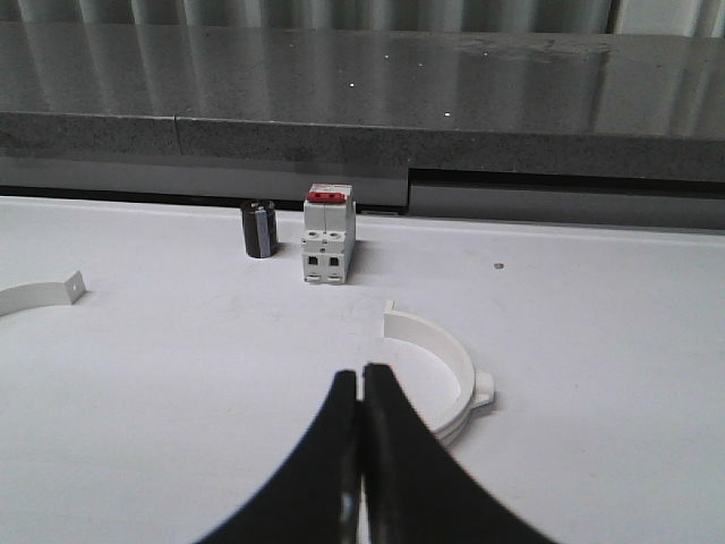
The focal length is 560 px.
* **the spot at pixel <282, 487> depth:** 3 inches
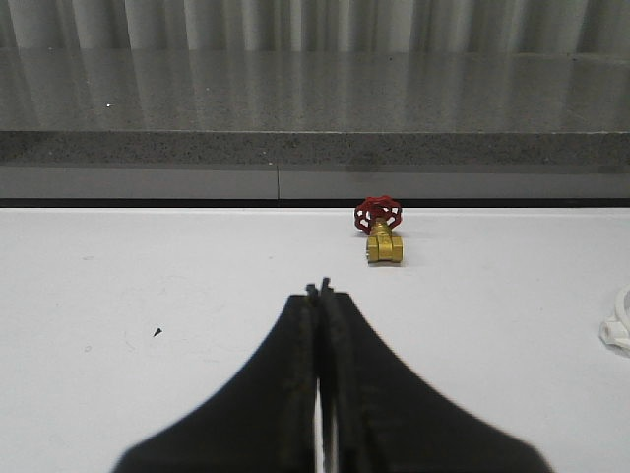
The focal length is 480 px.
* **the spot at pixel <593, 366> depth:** 14 inches
